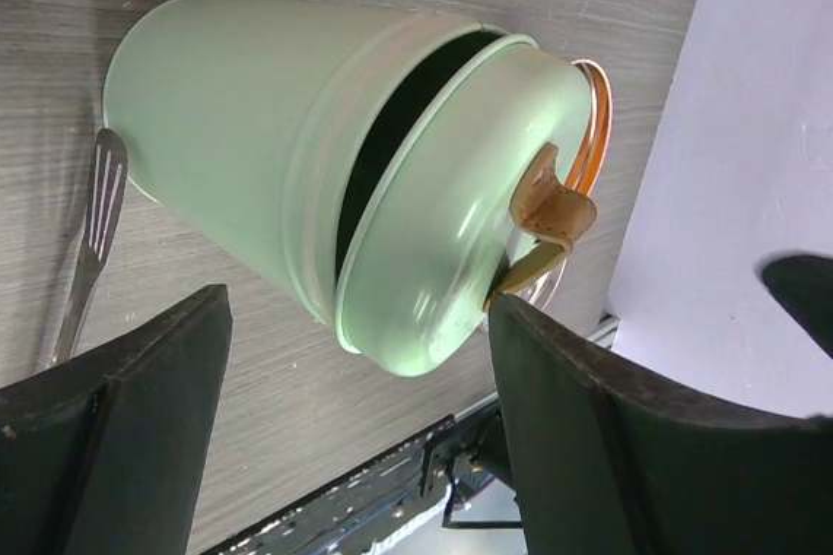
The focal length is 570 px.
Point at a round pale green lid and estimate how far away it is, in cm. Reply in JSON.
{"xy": [435, 234], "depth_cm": 13.8}
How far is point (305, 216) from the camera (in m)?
0.16
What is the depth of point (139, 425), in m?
0.09
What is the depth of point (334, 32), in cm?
17.4
